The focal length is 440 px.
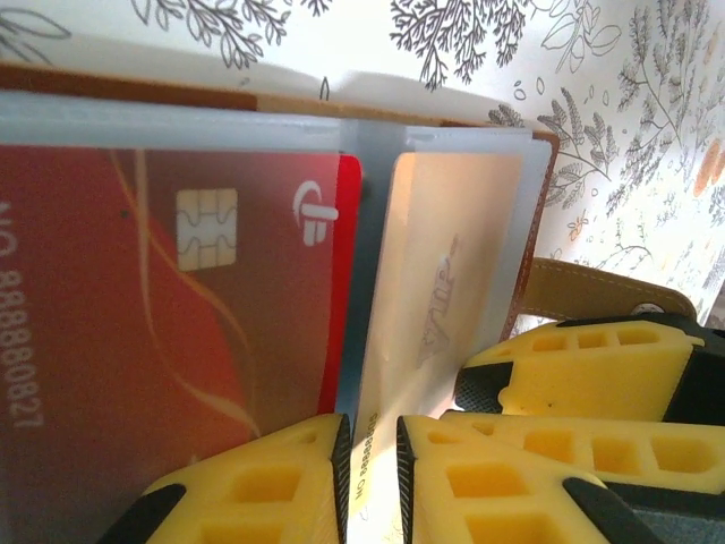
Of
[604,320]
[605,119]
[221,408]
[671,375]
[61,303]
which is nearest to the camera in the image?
[61,303]

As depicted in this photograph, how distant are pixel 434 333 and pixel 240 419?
0.05 meters

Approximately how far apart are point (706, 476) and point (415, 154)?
0.246 ft

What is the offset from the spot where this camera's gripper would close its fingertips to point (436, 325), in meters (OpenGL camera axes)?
(0.015, 0.021, -0.014)

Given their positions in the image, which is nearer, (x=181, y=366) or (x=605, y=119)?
(x=181, y=366)

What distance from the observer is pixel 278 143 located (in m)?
0.06

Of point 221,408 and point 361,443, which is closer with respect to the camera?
point 221,408

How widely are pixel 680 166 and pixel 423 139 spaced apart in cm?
24.1

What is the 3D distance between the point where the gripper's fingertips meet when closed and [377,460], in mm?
20

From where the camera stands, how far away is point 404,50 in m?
0.09

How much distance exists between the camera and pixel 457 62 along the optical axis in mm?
98

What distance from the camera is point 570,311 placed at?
5.88 inches

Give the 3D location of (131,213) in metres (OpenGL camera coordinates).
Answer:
(-0.028, 0.007, -0.052)

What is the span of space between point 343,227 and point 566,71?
0.326 feet

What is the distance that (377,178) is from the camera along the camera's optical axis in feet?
0.25

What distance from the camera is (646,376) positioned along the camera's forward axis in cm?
11.8

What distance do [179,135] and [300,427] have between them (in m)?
0.06

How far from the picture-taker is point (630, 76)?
6.36 inches

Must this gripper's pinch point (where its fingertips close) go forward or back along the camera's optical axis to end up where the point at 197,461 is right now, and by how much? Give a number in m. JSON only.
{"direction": "back", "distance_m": 0.023}

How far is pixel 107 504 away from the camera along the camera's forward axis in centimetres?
6.2

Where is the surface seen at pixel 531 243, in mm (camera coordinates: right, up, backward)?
(52, 9, -138)

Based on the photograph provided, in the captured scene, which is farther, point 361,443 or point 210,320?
point 361,443

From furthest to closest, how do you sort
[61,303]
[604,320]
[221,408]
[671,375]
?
[604,320] → [671,375] → [221,408] → [61,303]

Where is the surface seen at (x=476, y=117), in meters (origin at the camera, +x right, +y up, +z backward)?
(0.027, 0.038, -0.109)

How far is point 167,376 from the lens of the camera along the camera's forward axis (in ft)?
0.20

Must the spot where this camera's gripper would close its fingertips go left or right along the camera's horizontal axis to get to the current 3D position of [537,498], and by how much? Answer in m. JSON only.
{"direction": "right", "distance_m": 0.021}
